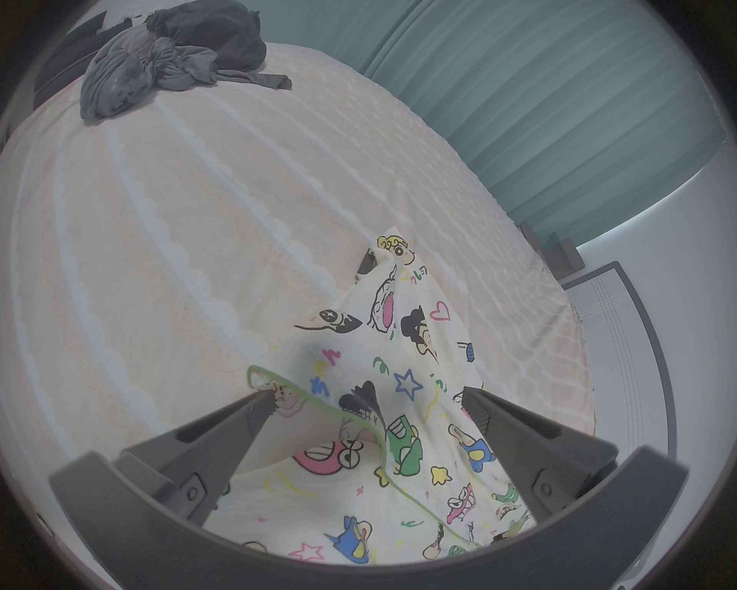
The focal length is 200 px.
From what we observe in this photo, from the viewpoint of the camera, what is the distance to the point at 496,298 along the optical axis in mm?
341

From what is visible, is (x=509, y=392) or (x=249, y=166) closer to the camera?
(x=249, y=166)

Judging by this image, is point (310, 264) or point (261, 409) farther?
point (310, 264)

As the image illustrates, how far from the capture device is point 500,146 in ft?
2.729

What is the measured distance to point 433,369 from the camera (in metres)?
0.166

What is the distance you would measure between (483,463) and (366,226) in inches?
10.16

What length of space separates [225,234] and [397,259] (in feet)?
0.496

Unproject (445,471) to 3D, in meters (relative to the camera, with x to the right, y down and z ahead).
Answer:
(0.073, 0.164, 0.140)

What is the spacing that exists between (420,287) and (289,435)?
6.94 inches

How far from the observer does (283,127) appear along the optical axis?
0.211 metres

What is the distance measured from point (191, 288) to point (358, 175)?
9.41 inches

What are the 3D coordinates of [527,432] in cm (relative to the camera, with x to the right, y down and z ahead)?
(5.0, 4.3, 4.4)

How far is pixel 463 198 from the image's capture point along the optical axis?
0.483 metres

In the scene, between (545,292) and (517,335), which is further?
(545,292)

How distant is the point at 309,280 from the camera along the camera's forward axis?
0.152 m

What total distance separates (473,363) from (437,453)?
0.100m

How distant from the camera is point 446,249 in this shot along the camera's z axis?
0.966 feet

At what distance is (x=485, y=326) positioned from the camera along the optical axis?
0.906 feet

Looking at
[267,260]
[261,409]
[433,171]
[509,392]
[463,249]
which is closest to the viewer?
[261,409]

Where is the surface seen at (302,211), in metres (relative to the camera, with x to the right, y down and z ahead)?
(-0.062, -0.080, 0.176)

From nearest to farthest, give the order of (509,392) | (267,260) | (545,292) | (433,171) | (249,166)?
1. (267,260)
2. (249,166)
3. (509,392)
4. (433,171)
5. (545,292)

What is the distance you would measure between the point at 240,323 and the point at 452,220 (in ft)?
1.271

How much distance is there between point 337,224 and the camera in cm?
19.2
